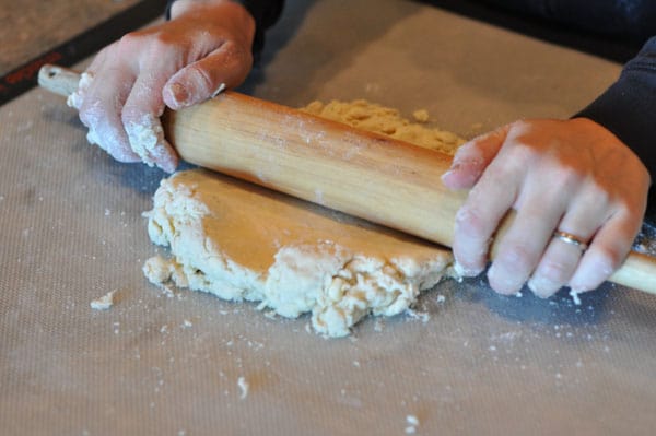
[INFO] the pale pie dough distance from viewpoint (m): 0.53
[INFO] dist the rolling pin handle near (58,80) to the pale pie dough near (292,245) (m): 0.20
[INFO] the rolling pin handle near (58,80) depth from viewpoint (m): 0.63
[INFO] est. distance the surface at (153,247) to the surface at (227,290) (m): 0.06
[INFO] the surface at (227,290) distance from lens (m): 0.53
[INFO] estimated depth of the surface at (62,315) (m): 0.54
